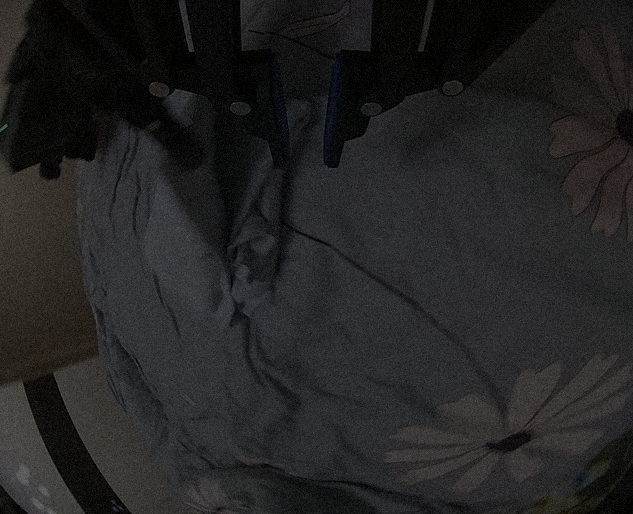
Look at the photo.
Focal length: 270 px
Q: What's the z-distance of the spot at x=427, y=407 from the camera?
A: 184 mm
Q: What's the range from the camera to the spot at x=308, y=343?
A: 235 mm
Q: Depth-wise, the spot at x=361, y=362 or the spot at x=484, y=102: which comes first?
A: The spot at x=484, y=102
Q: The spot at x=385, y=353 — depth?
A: 197 mm
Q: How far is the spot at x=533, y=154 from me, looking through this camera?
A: 105 mm
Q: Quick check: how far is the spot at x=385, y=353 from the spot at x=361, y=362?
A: 25 mm
